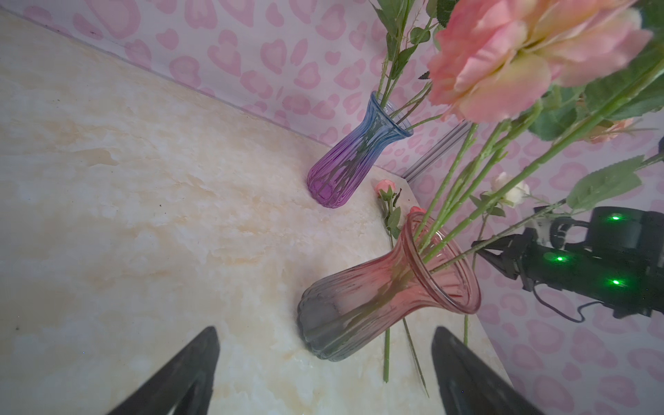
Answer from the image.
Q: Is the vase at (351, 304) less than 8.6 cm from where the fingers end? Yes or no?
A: no
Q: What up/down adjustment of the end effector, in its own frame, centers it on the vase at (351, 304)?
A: down: 13.2 cm
